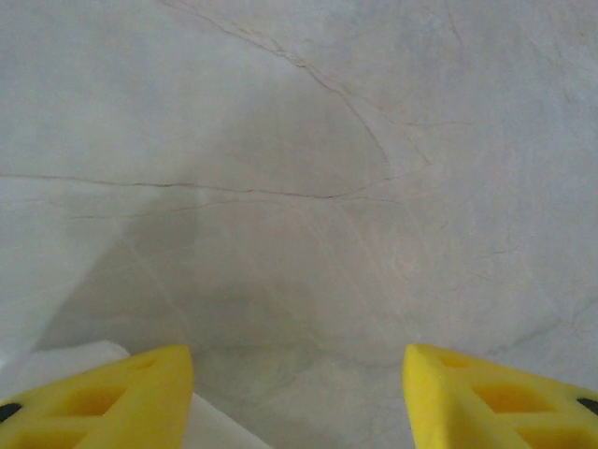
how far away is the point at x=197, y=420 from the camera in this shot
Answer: 95 millimeters
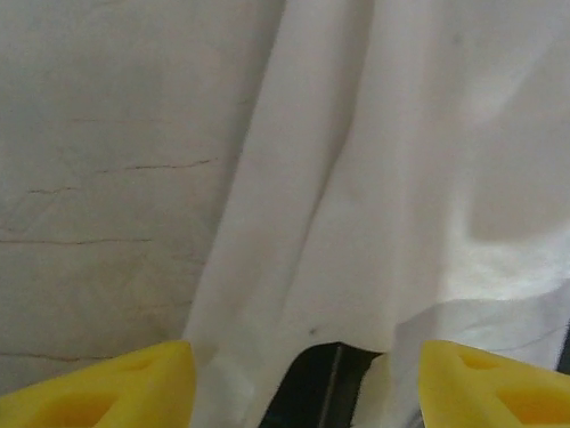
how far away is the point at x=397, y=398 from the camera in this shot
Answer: 122 millimeters
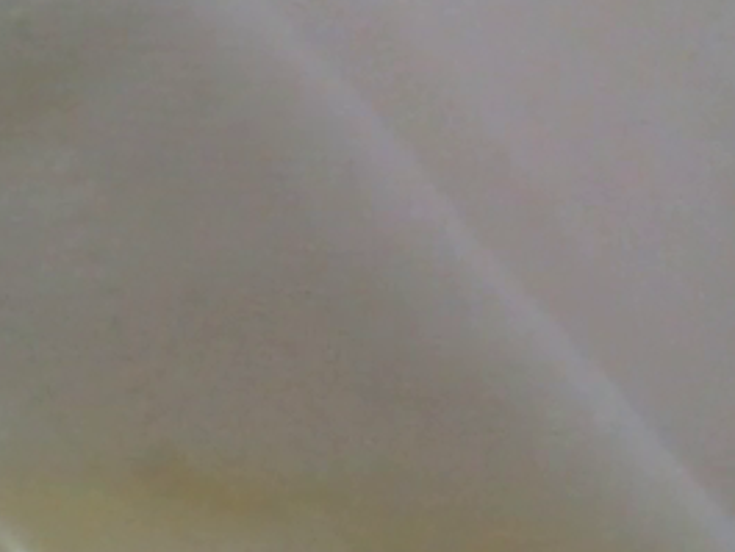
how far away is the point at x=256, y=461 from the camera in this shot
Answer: 92 millimeters
